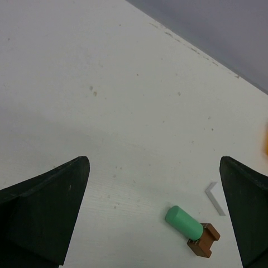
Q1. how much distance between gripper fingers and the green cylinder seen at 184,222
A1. 22.4 centimeters.

